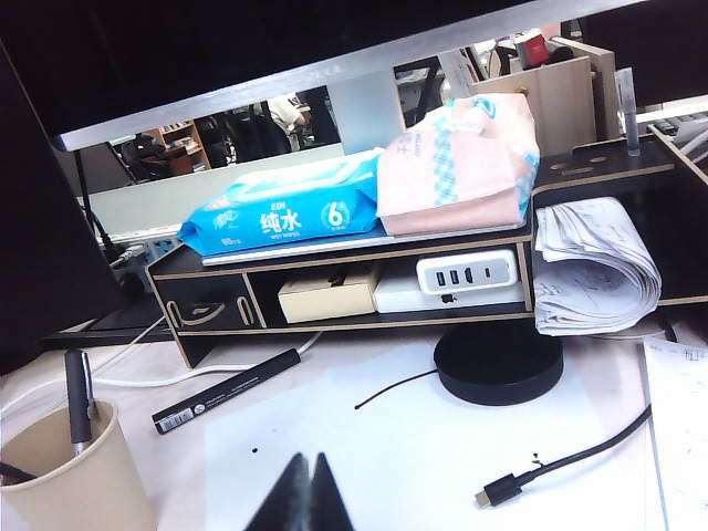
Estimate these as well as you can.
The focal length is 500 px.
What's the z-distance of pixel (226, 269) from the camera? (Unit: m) 0.463 m
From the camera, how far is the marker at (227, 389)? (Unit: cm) 46.1 cm
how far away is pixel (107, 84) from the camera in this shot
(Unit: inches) 19.7 in
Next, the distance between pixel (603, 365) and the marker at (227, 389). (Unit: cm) 31.8 cm
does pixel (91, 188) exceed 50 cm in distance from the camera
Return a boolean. True
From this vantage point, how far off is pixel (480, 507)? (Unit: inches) 11.7 in
